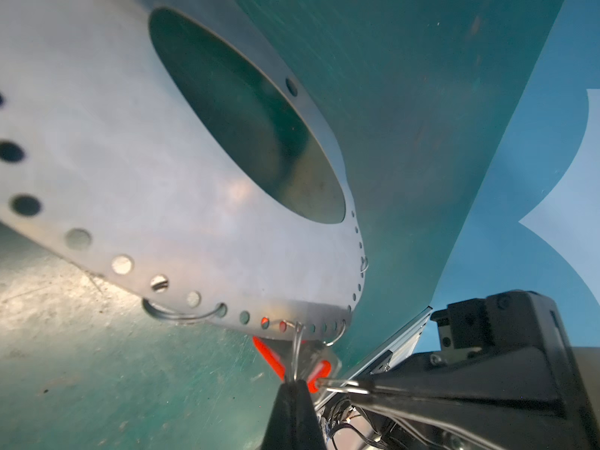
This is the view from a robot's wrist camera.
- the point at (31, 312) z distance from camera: 0.09 meters
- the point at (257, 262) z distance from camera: 0.10 meters
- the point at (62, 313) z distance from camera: 0.10 meters
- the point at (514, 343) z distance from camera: 0.12 meters
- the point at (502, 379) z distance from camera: 0.10 meters
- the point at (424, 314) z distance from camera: 0.59 meters
